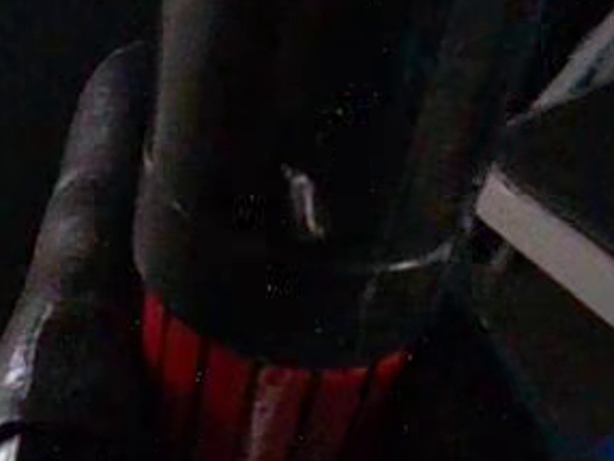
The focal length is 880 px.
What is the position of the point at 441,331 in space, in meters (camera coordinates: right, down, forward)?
(0.010, 0.008, 0.073)

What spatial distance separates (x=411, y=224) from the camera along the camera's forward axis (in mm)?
58

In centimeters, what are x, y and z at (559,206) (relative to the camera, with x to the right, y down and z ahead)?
(20.4, -1.9, 76.1)

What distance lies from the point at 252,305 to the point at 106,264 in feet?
0.061

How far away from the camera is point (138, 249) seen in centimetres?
6.3

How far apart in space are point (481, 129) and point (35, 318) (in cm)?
3.6

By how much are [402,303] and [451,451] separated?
0.012 metres

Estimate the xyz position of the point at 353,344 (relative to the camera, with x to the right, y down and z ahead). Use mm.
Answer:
(3, 8, 62)

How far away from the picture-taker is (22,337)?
6.6 centimetres

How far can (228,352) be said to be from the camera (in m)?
0.061

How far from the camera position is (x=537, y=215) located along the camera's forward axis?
760 millimetres

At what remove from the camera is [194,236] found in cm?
5.8

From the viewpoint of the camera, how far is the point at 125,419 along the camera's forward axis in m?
0.064

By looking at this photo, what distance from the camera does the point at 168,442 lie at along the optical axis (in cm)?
7.1

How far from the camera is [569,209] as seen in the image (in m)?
0.761
